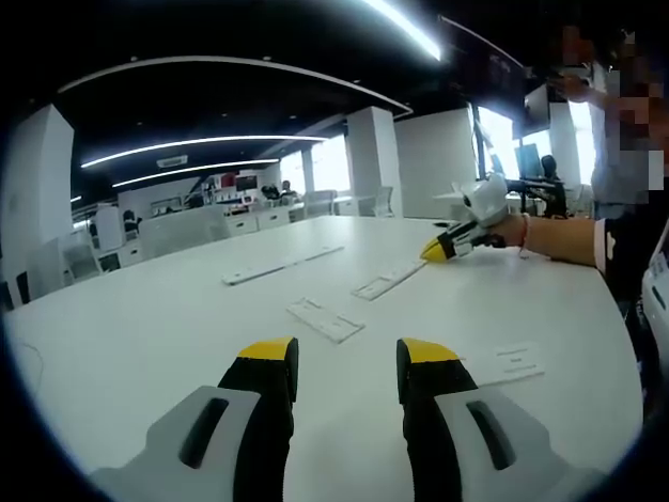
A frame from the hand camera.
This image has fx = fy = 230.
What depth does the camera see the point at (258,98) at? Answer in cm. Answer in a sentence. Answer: Looking through the camera, the point at (258,98) is about 300.0cm away.
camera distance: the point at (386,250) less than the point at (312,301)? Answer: no
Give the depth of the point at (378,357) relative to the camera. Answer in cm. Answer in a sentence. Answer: The point at (378,357) lies at roughly 18.7cm from the camera.
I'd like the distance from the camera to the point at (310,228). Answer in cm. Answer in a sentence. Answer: Measured from the camera, the point at (310,228) is 94.5cm away.
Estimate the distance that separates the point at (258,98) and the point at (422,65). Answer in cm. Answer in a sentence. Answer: The Euclidean distance from the point at (258,98) to the point at (422,65) measures 269.7cm.
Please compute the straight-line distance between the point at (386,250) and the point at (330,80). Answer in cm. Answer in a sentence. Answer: Going straight from the point at (386,250) to the point at (330,80) covers 334.9cm.
